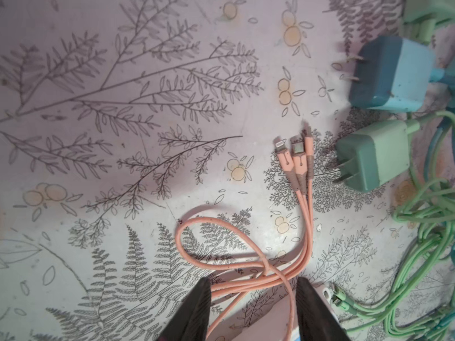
### If the white power strip and the plug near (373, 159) were swept rightward together in the camera's view, which of the plug or the white power strip would be at the back, liable to be bumped from behind?
the white power strip

### If the plug were packed so it is in the same image column as the white power strip, would that mean pushing it left?
yes

